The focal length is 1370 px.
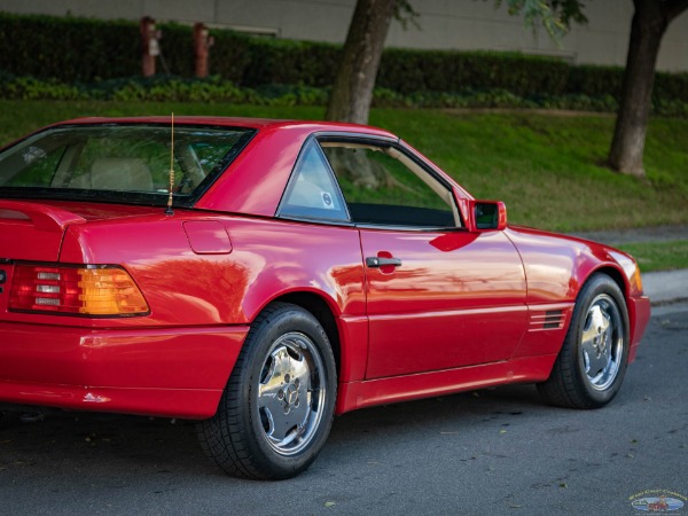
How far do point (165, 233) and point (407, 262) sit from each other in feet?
4.75

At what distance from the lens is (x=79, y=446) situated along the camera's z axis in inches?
245

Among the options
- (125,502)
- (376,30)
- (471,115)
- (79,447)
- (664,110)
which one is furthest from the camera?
(664,110)

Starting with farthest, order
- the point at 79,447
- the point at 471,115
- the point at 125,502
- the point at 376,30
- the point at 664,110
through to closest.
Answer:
the point at 664,110 → the point at 471,115 → the point at 376,30 → the point at 79,447 → the point at 125,502

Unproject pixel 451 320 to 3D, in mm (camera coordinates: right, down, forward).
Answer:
(515, 300, 6582)

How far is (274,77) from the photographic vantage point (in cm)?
2316

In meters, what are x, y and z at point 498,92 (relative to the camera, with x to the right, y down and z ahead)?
(2.96, -3.18, 26.27)

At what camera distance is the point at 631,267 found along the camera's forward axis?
26.6ft

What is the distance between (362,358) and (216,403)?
942mm

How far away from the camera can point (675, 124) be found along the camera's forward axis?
2916cm

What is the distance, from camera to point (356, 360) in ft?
19.9

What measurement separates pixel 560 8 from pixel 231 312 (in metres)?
21.8

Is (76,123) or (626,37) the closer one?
(76,123)

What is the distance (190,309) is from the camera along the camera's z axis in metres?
5.27

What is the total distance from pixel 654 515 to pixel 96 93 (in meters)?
15.6

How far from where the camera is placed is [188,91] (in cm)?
2089

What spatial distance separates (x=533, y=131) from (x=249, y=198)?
20.0m

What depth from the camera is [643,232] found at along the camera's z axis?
19922mm

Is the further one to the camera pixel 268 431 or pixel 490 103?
pixel 490 103

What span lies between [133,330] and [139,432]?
1.58 metres

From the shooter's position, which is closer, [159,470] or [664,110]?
[159,470]

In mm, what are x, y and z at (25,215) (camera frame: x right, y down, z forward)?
(-1205, -163, 5191)

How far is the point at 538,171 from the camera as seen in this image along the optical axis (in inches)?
885
